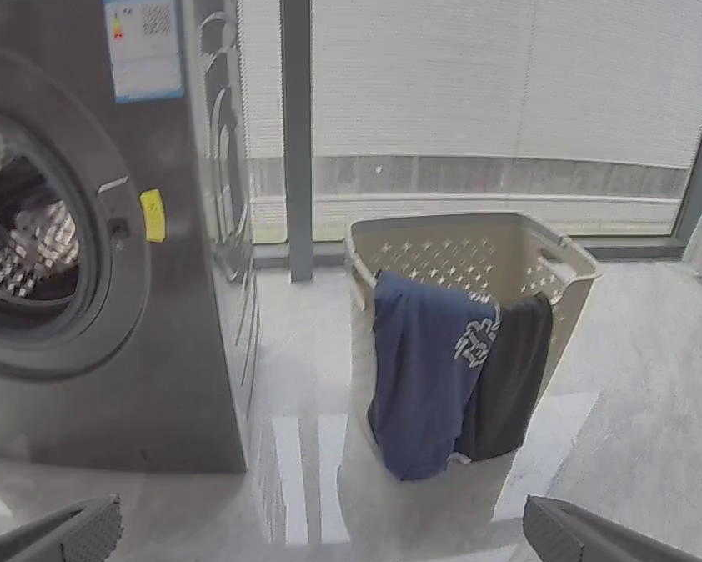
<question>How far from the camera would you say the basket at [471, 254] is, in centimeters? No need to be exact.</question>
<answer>83 centimeters</answer>
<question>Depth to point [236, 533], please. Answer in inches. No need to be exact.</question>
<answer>24 inches</answer>
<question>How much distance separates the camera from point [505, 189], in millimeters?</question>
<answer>1347 millimeters</answer>
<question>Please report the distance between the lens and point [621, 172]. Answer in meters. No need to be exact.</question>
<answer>1.37 meters</answer>
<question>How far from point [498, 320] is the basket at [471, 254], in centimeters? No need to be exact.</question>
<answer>29 centimeters</answer>
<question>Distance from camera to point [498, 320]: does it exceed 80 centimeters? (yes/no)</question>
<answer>No</answer>
